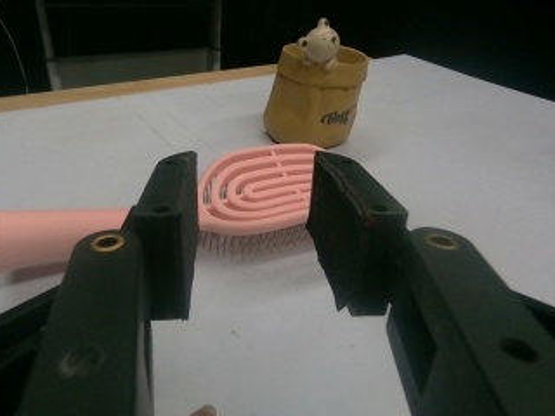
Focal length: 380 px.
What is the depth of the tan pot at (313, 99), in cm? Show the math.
Actual span ≈ 7.3 cm
Opposite edges: (275, 84), (355, 105)
Apparent span = √((355 - 275)² + (105 - 84)²) = 83 px
Distance from the camera = focal length × actual span / apparent span = 380 × 7.3 / 83 = 33.4 cm
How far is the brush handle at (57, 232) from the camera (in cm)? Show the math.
Actual span ≈ 2.6 cm
Opposite edges: (57, 209), (57, 260)
Apparent span = 260 - 209 = 51 px
Distance from the camera = focal length × actual span / apparent span = 380 × 2.6 / 51 = 19.4 cm
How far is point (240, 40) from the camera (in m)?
1.923
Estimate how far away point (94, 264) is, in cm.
6.9
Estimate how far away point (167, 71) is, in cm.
184.5
